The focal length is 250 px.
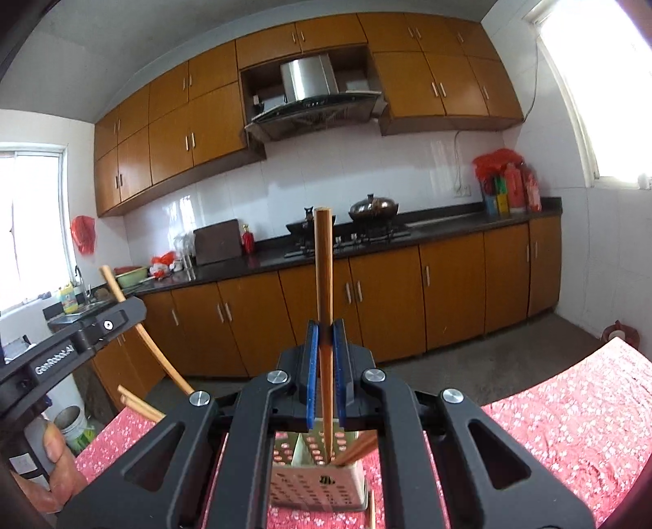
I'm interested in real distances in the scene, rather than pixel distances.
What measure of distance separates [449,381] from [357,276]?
2.551ft

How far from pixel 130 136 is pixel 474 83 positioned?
2.655 metres

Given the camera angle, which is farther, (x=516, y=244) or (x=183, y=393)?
(x=183, y=393)

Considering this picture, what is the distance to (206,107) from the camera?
1.331 m

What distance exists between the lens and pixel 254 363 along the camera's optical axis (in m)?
1.457

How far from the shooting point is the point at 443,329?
134.5 centimetres

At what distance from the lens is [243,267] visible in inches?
56.13

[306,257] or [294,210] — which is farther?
[294,210]

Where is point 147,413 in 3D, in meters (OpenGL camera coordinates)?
(-0.147, -0.123, -0.141)

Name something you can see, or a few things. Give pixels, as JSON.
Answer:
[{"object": "perforated basket", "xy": [318, 484]}, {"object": "red tabletop", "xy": [571, 427]}]

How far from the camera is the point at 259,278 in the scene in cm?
133.4

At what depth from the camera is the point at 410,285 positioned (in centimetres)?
129.8

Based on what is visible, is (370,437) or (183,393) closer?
(370,437)

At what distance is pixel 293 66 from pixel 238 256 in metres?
1.444

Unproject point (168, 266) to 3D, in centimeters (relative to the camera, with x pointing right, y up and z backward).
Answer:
(-133.5, -1.9, -184.7)

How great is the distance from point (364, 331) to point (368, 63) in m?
1.799

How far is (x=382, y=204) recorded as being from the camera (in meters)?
1.406

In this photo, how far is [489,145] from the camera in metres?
1.597
